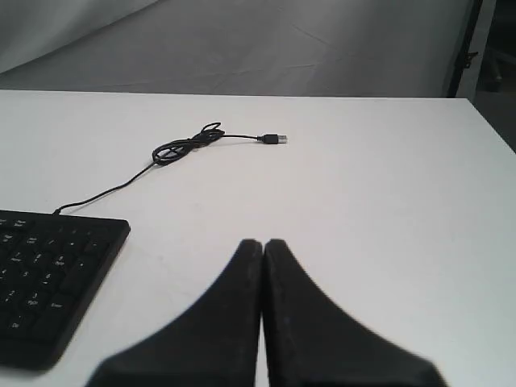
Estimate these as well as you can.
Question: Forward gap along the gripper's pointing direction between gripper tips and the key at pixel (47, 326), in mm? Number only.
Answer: 129

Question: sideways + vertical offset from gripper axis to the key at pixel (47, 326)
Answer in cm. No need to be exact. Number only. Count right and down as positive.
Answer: (-15, 12)

